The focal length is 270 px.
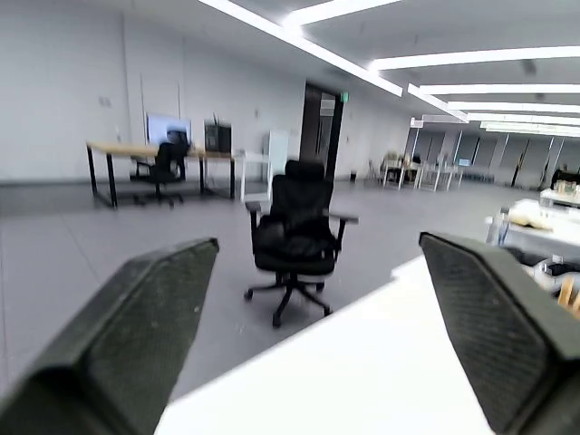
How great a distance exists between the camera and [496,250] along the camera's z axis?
0.070 metres

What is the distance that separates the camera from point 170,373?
6.9cm

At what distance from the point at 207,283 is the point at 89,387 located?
48 millimetres

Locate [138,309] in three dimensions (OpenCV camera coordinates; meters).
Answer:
(-0.034, 0.016, 0.058)

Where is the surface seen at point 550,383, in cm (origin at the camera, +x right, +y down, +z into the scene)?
(4.3, 2.6, 4.7)

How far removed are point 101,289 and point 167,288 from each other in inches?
0.53

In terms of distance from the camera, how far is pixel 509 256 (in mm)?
67

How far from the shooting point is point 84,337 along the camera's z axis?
48 mm

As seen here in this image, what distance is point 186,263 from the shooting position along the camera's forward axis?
78 millimetres

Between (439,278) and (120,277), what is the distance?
8.6 cm

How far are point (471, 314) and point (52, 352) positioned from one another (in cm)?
8.6

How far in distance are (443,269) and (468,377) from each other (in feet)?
0.093

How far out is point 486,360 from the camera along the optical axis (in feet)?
0.206

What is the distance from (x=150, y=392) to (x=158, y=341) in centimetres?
1.1

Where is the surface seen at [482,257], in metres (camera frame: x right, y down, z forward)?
(0.044, 0.006, 0.067)

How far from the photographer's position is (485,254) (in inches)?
2.68

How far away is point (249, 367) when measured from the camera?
428 mm

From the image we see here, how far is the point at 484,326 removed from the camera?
0.063 metres
